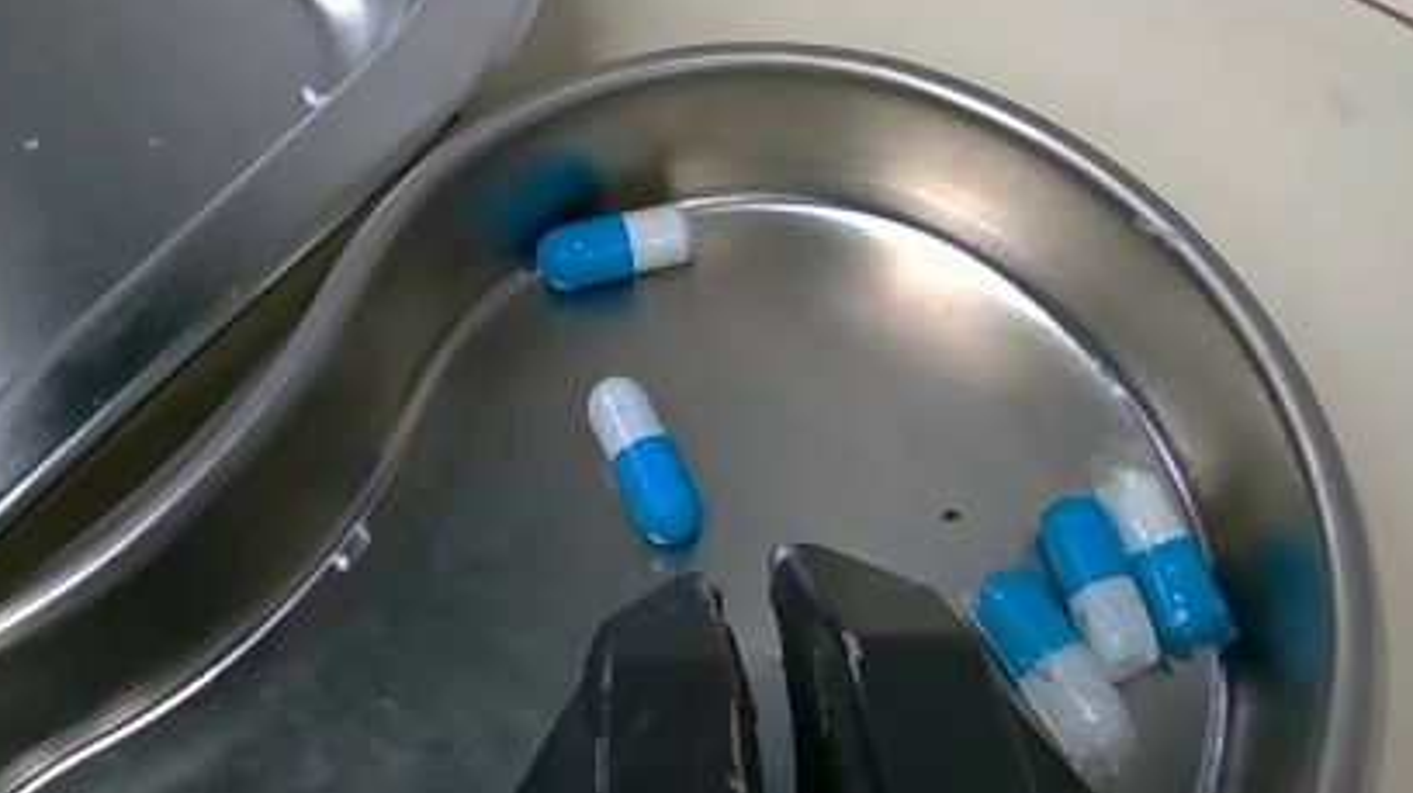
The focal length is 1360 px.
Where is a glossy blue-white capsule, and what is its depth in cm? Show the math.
Location: (1168, 566)
Opposite edges: (1127, 468), (1206, 649)
Size in pixels = sqrt((1206 - 1127)^2 + (649 - 468)^2) = 197 px
Physical size: about 2.1 cm
Depth = focal length * physical size / size in pixels = 1360 * 2.1 / 197 = 14.5 cm
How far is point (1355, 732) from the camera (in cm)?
11.9
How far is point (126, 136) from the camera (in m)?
0.18
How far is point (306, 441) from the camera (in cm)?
14.2
